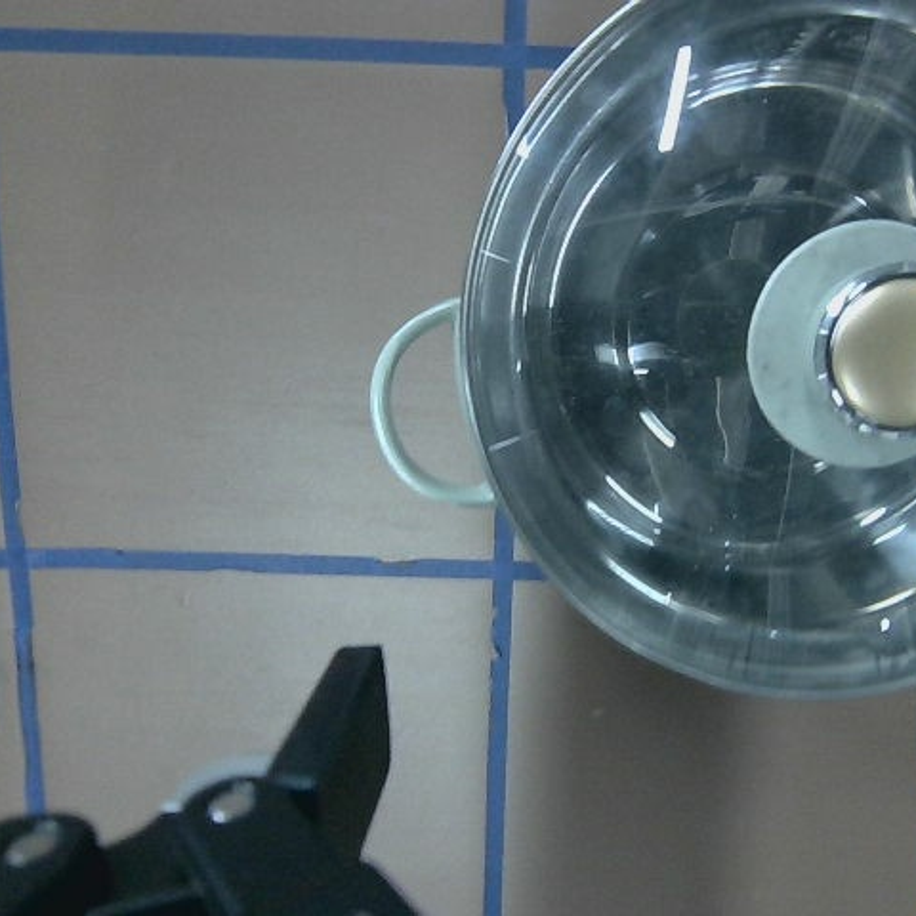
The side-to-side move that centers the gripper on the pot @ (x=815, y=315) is 4.9 centimeters to the right.
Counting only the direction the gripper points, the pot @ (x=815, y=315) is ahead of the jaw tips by 10.1 centimeters.
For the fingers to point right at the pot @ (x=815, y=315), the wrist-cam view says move up.
